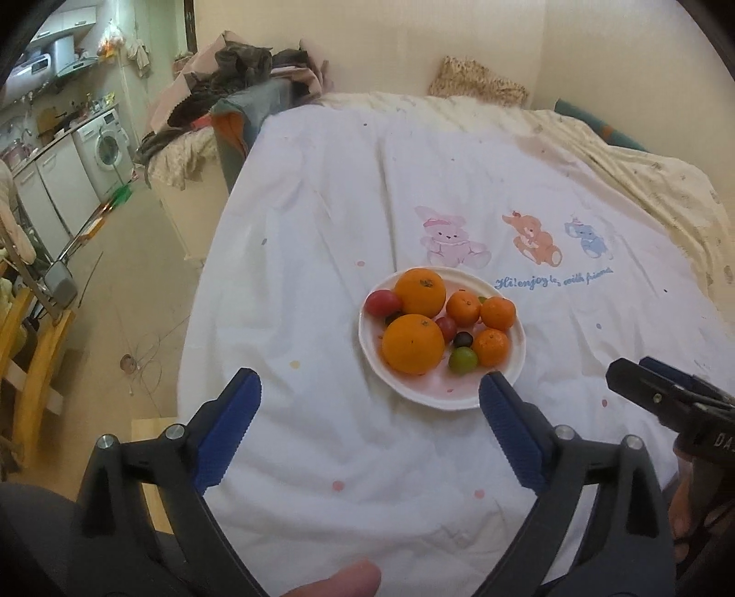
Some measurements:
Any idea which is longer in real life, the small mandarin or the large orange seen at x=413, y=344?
the large orange
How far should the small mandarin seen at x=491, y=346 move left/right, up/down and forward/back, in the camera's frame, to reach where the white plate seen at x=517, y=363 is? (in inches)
1.3 inches to the right / 0.8 inches down / 0.2 inches back
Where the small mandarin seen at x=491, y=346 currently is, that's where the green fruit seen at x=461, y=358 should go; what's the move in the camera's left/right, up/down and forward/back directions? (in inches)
1.3 inches to the right / 0.4 inches up / 0.1 inches back
